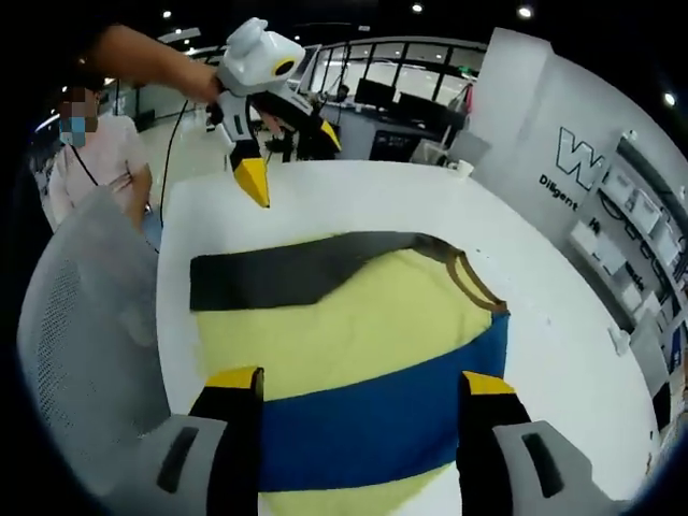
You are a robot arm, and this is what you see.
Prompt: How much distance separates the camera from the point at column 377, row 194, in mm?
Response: Roughly 535 mm.

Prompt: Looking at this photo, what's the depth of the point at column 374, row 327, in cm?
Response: 26.7 cm, roughly.

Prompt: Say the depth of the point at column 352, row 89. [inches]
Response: About 158.7 in.

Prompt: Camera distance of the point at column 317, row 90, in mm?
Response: About 4425 mm from the camera.

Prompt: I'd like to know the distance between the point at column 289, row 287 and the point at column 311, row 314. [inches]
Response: My estimate is 1.8 in.

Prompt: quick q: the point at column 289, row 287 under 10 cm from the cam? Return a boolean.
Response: false

